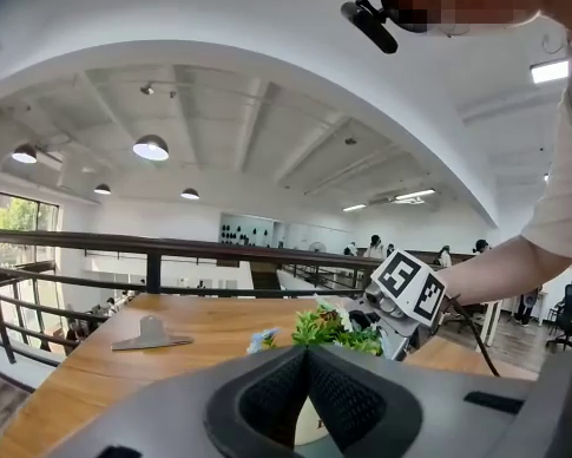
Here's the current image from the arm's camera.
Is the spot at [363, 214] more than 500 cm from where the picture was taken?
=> Yes
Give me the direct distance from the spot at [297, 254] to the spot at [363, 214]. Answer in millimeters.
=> Approx. 6597 mm
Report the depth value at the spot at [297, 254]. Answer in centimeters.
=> Approx. 94.6 cm
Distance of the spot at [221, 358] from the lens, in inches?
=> Approx. 12.0 in
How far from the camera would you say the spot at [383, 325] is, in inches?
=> Approx. 7.7 in
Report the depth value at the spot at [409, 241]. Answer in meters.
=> Approx. 5.149 m
